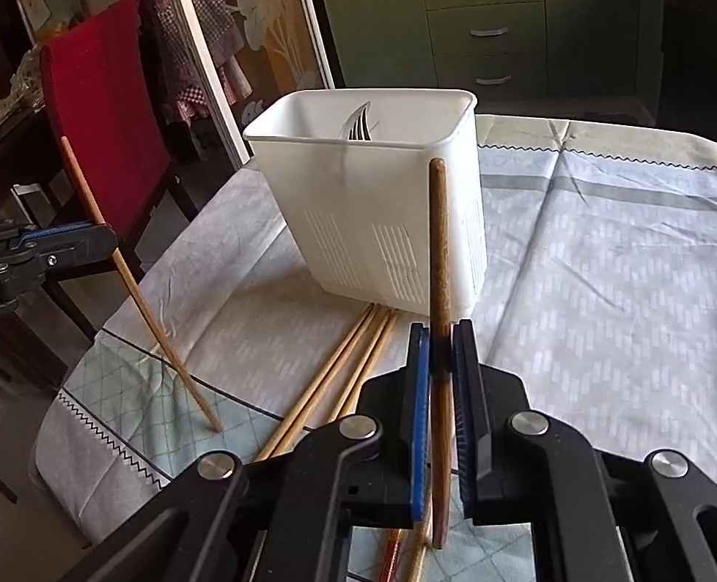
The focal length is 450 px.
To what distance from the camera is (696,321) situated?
0.862ft

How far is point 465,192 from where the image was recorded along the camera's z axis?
0.252m

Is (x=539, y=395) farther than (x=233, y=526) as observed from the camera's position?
Yes

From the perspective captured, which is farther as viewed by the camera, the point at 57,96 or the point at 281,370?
the point at 57,96

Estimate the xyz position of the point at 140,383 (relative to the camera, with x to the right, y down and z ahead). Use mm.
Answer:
(-200, 88, 372)

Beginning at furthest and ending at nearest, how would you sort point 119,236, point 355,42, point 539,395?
point 355,42, point 119,236, point 539,395

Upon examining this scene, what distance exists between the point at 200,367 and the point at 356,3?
1642 mm

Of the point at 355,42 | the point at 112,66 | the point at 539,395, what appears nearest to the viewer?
the point at 539,395

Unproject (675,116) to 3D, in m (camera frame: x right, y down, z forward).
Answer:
(1.072, -0.577, 1.178)

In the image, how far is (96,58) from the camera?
2.882 feet

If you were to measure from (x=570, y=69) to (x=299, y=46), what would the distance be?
1100 mm

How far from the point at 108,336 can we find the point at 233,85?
87.5 cm

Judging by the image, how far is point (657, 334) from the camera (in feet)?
0.881

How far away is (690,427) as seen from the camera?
0.220 m

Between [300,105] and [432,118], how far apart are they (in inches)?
4.00

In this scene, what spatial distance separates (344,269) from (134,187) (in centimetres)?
110.3

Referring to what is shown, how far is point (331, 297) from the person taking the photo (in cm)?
38.1

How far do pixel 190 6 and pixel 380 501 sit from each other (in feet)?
3.428

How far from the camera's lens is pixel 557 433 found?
0.076 metres

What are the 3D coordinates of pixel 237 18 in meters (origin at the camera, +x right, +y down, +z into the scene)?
(-0.360, -0.717, 1.037)

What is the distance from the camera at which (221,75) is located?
1032 millimetres

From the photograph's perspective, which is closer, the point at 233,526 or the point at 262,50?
the point at 233,526

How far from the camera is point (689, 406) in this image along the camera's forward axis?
0.229 metres
